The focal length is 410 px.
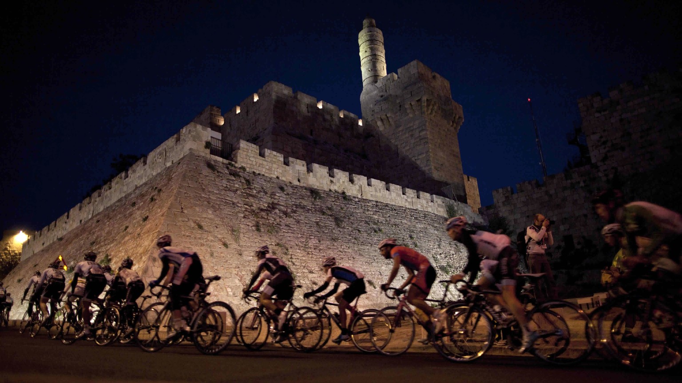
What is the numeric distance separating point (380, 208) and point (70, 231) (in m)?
13.3

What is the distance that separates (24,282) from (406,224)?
51.4 ft

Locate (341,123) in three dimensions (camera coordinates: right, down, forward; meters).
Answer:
(0.04, -4.37, 26.67)

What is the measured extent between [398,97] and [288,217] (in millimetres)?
16385

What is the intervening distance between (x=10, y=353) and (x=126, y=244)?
589cm

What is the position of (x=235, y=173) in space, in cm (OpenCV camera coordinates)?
(-344, -57, 1343)

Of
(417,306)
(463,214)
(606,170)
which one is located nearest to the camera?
(417,306)

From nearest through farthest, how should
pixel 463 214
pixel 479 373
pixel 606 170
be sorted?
pixel 479 373 < pixel 606 170 < pixel 463 214

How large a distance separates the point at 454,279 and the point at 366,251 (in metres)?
9.86

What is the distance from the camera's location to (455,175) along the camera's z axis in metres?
26.5

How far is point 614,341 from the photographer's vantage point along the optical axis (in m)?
3.75

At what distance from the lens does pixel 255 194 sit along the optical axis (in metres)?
13.3

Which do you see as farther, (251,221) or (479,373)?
(251,221)

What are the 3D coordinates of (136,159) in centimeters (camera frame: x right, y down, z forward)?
(-1795, -279, 3628)

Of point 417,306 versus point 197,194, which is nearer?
point 417,306

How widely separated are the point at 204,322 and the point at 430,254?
41.6 ft

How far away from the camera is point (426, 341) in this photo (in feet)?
15.7

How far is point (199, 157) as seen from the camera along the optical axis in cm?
1285

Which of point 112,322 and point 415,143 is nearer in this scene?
point 112,322

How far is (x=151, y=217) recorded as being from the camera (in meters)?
11.2

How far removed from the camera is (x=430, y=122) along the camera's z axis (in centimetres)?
2631

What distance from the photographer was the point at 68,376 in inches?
142

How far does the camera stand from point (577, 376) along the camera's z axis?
3.37 metres
